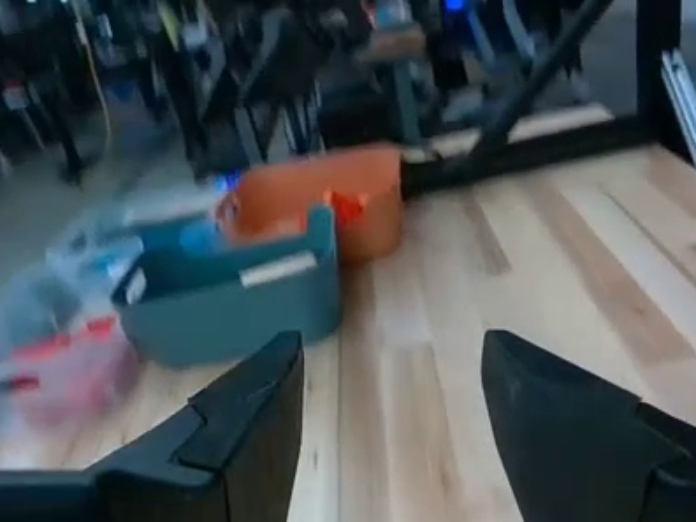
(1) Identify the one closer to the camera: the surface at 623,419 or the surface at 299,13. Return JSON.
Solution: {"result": "surface at 623,419"}
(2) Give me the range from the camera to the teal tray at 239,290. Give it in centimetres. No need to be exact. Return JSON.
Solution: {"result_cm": 47}
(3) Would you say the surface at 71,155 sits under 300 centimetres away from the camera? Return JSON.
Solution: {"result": false}
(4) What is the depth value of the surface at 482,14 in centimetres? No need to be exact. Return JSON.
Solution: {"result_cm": 267}
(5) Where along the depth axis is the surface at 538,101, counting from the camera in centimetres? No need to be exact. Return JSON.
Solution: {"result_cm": 68}
